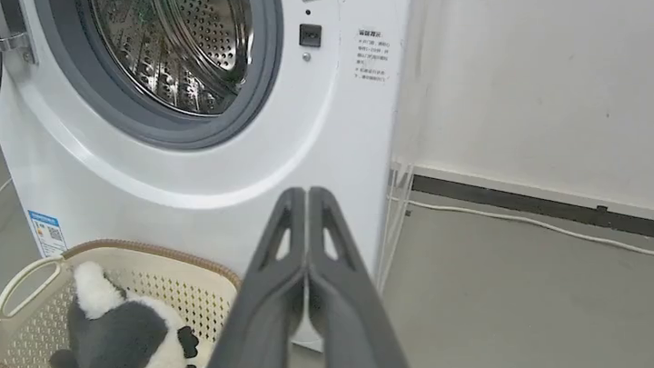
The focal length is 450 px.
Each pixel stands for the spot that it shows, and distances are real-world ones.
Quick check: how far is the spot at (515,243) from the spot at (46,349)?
I'd say 86.5 centimetres.

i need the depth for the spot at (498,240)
Approximately 95.5 centimetres.

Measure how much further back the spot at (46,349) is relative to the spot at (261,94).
Roughly 11.4 centimetres farther from the camera.

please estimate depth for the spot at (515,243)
I'd say 95.2 centimetres.

